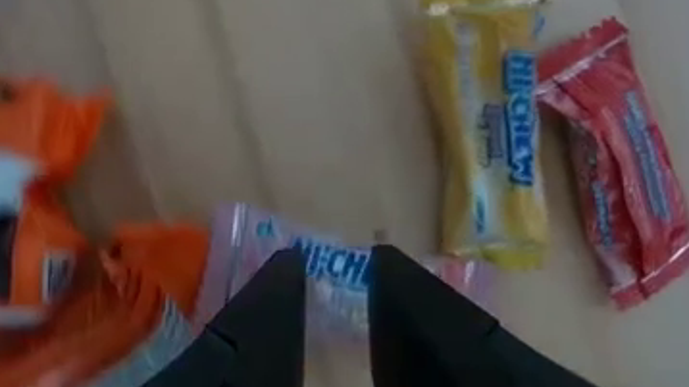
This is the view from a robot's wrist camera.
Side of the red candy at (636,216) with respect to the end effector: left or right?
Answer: Right.
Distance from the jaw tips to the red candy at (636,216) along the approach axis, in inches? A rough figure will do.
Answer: 1 inch.
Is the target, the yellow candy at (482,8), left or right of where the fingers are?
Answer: Right.
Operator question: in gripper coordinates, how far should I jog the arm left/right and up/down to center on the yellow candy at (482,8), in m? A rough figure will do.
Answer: Right: 0.03 metres, up: 0.04 metres.
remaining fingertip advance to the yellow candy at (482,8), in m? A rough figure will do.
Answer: 0.03 metres.
